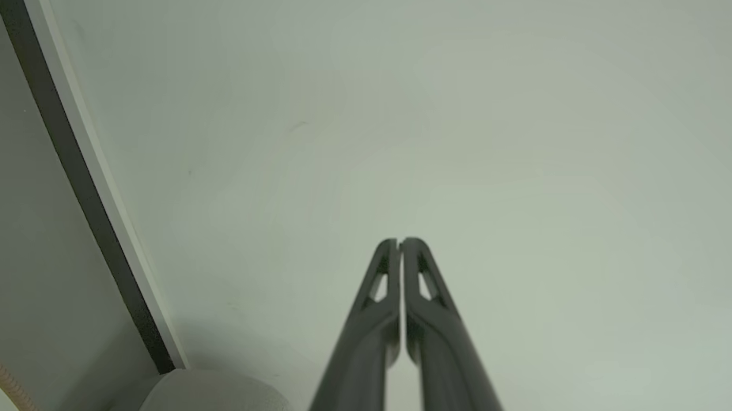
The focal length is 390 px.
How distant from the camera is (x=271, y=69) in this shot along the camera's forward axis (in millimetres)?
539

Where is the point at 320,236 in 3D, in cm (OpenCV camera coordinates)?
(-7.7, 5.3, 66.4)

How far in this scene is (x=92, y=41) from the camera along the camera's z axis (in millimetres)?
541

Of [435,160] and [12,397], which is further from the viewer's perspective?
[435,160]

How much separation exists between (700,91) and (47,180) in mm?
959

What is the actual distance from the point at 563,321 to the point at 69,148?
35.46 inches

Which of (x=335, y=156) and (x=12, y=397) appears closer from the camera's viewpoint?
(x=12, y=397)

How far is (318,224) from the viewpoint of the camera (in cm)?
65.3

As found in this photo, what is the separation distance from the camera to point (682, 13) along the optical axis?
46.0cm

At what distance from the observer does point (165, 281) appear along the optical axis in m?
0.740

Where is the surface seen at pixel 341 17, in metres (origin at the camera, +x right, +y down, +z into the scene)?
(-0.030, -0.240, 0.501)

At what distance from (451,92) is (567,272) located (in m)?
0.388

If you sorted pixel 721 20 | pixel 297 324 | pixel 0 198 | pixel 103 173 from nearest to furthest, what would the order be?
1. pixel 721 20
2. pixel 0 198
3. pixel 103 173
4. pixel 297 324

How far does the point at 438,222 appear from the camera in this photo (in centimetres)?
63.5

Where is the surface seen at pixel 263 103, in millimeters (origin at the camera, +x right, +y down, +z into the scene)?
(-144, -145, 563)

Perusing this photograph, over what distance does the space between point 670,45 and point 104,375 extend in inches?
41.05

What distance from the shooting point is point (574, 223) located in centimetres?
61.6

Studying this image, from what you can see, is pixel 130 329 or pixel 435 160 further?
pixel 130 329

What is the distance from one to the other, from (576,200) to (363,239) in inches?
13.87

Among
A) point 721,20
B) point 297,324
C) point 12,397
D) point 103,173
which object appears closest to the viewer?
point 12,397

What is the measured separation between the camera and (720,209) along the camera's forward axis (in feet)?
1.894

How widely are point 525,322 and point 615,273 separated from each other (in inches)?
7.31

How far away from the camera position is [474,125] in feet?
1.814
